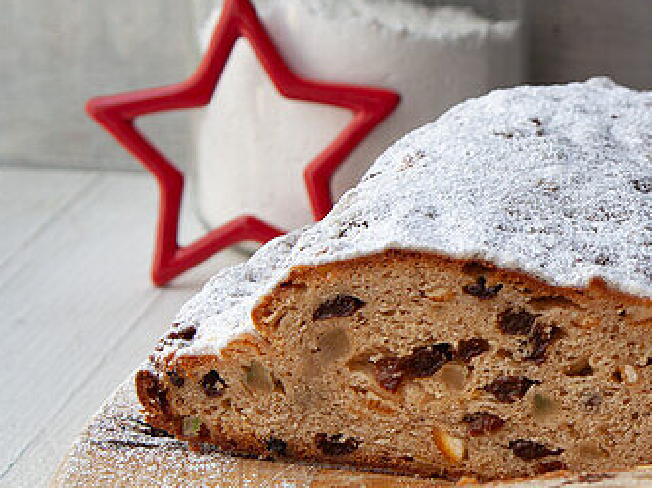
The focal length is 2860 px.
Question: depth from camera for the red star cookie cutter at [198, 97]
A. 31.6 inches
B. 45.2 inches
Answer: A

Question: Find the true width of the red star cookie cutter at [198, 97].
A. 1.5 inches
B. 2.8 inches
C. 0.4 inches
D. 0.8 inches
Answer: B

